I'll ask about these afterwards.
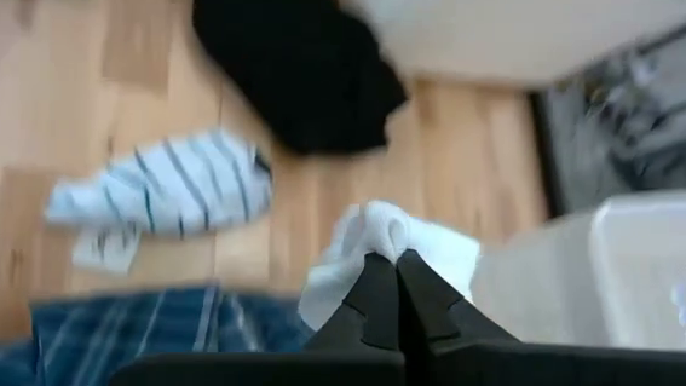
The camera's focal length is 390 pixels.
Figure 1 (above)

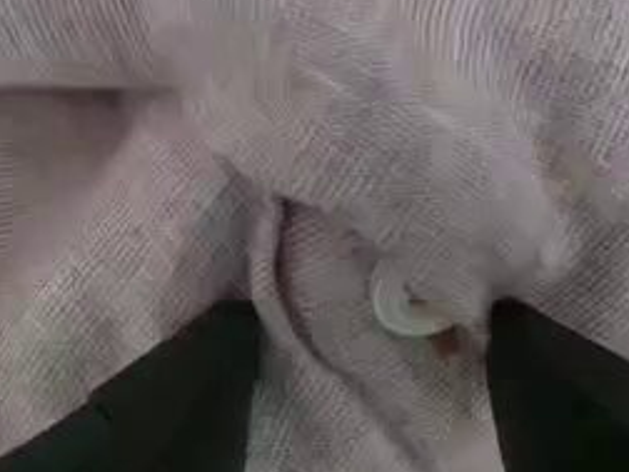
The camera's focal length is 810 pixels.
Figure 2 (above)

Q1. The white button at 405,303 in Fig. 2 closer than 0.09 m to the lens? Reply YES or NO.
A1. NO

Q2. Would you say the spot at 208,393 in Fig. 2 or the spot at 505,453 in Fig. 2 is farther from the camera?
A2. the spot at 505,453 in Fig. 2

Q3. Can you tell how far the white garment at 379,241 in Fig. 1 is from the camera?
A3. 0.10 m

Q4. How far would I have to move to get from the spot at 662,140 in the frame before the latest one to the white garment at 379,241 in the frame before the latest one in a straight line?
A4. 2.99 m

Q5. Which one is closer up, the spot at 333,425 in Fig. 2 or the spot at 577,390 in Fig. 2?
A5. the spot at 577,390 in Fig. 2

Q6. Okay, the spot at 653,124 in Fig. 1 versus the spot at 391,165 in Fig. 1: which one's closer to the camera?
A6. the spot at 391,165 in Fig. 1

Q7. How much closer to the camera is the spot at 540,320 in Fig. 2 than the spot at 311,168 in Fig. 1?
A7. 0.27 m

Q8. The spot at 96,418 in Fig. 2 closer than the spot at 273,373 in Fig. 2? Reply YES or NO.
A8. YES

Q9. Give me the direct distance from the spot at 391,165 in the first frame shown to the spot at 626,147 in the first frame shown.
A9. 2.72 m

